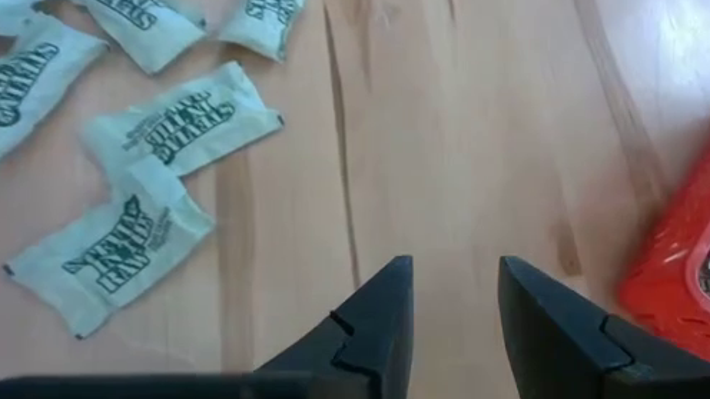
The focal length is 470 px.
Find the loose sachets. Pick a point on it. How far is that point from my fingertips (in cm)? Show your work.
Where the fingertips would meet: pixel (467, 282), depth ~ 10.9 cm
Loose sachets: pixel (182, 122), depth ~ 15.7 cm
Ahead = object depth - fingertip depth = 15.7 - 10.9 = 4.8 cm
Right of the fingertips ~ -9.2 cm
Down from the fingertips ~ -4.6 cm
Distance = sqrt(ahead**2 + right**2 + down**2) = sqrt(4.8**2 + (-9.2)**2 + (-4.6)**2) = 11.4 cm
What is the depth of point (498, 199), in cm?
18.1
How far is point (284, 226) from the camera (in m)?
0.160
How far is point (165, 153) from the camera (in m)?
0.154
